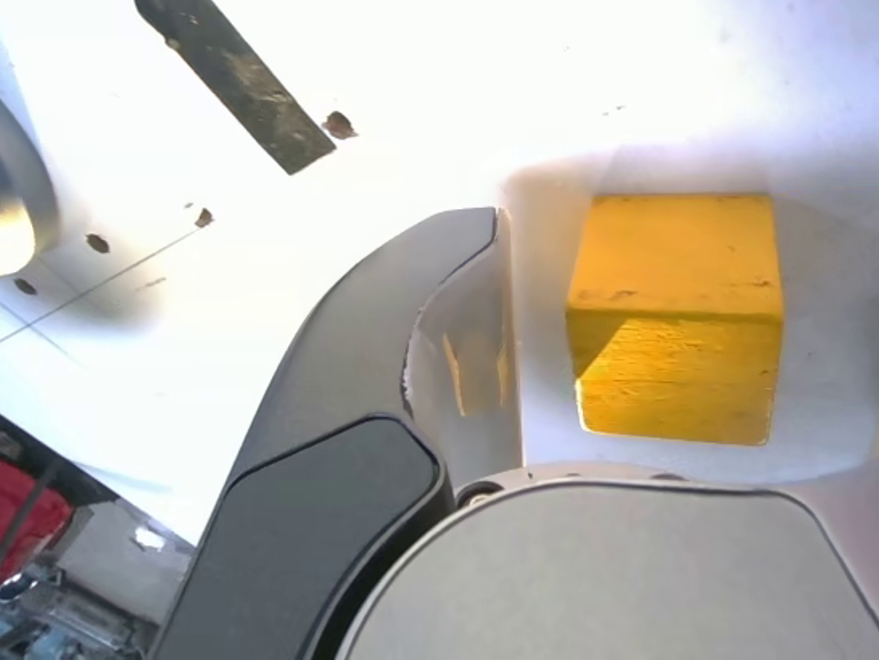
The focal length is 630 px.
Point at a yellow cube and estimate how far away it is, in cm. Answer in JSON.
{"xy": [675, 306], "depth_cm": 10.9}
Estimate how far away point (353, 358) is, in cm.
8.1
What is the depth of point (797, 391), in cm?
17.7
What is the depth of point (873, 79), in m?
0.120
